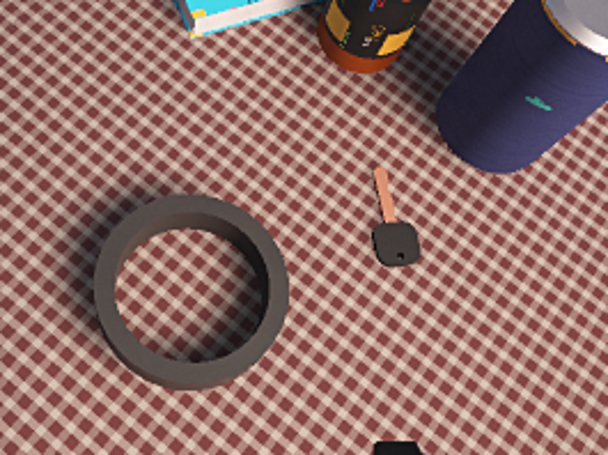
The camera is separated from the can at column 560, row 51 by three hundred thirty-eight millimetres.
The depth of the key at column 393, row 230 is four hundred six millimetres.
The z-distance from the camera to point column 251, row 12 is four hundred thirty-one millimetres.
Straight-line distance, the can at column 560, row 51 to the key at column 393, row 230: one hundred twenty-one millimetres.
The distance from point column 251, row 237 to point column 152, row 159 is seventy-six millimetres.
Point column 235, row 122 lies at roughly four hundred eleven millimetres from the camera.
